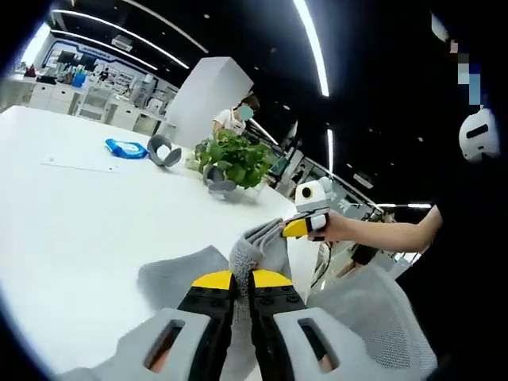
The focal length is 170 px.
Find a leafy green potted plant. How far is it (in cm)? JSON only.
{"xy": [240, 159], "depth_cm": 72.6}
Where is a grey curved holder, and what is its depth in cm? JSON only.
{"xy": [157, 140], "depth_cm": 62.6}
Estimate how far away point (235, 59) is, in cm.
290.6
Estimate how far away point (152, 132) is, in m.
3.414
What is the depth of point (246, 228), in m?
0.559
